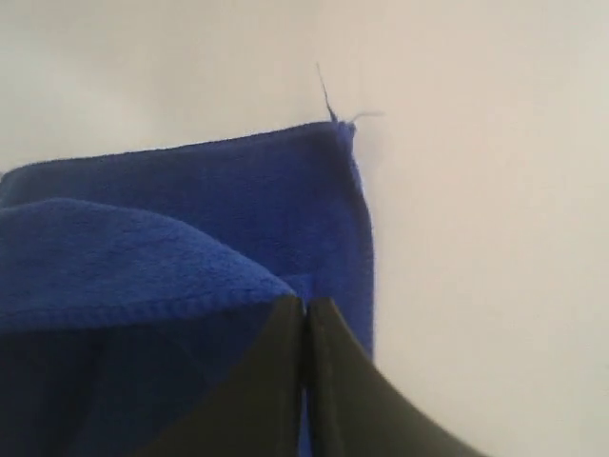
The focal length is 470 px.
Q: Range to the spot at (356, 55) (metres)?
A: 0.303 m
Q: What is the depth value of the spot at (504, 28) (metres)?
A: 0.276 m
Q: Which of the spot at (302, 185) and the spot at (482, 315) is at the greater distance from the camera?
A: the spot at (302, 185)
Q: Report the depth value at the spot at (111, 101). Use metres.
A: 0.359 m
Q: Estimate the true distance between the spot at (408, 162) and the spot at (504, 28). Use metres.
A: 0.096 m
